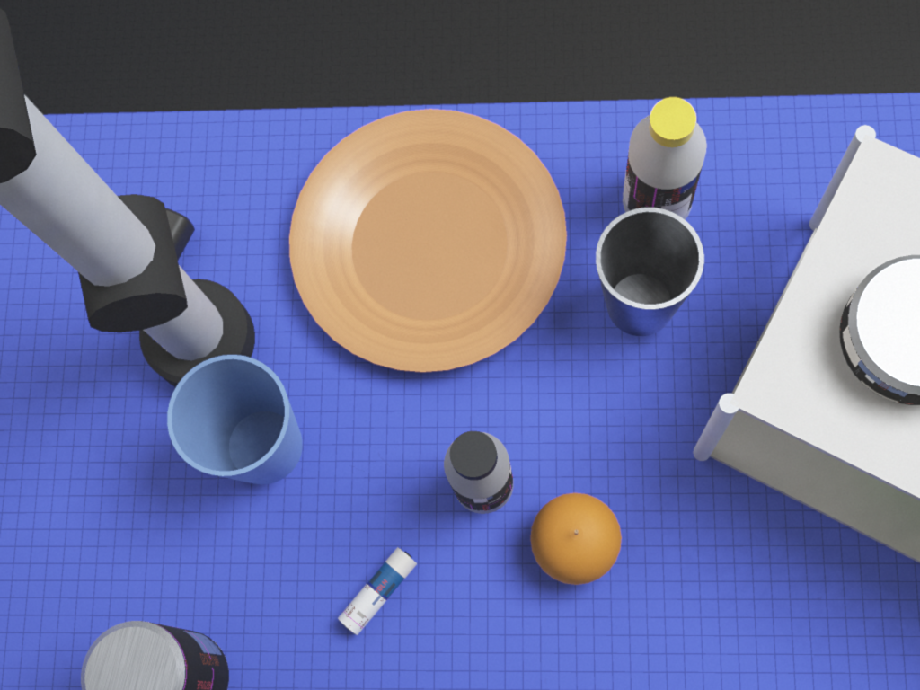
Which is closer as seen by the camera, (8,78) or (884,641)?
(8,78)

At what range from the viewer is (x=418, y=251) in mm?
998

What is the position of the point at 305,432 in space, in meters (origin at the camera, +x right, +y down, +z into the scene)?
(-0.114, 0.065, 0.971)

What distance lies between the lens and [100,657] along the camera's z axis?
0.817 metres

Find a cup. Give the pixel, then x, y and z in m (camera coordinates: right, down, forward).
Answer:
(647, 268), at (0.138, -0.057, 0.969)

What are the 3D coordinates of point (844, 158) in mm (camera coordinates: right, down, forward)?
(253, -122, 863)

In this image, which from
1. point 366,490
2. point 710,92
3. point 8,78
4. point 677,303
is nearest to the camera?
point 8,78

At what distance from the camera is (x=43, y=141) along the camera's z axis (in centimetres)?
63.3

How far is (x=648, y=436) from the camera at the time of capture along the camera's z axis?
0.952m

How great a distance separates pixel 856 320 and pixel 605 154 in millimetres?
306

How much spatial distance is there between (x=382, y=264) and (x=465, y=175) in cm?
9.5

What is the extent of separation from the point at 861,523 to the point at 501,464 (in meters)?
0.264

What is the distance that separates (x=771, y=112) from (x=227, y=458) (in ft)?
1.600

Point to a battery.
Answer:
(377, 590)

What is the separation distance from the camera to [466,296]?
98.6 centimetres

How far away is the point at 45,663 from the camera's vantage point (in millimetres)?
941

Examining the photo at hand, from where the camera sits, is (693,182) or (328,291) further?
(328,291)

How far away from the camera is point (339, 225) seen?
100.3 cm

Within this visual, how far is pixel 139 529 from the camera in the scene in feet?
3.154
